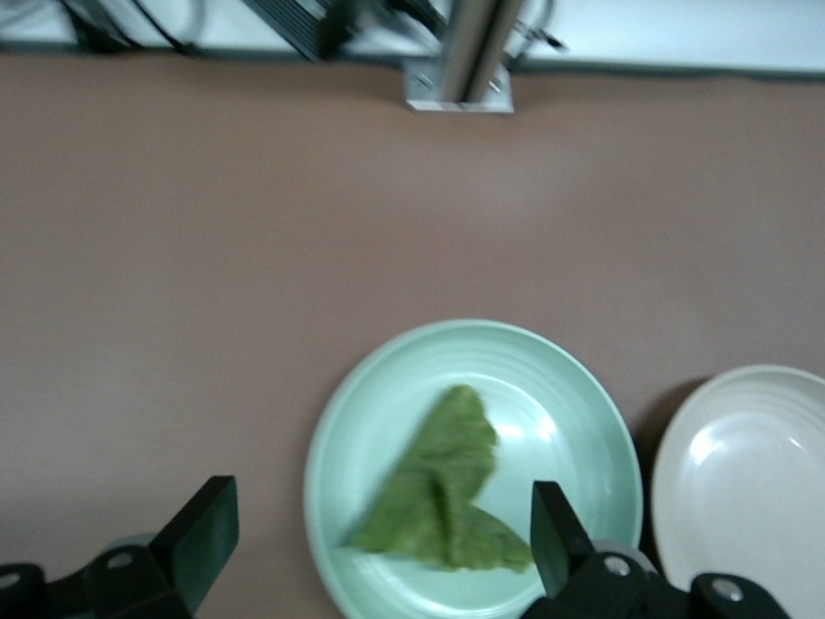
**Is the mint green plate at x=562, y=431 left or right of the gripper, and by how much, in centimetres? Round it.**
right: 10 cm

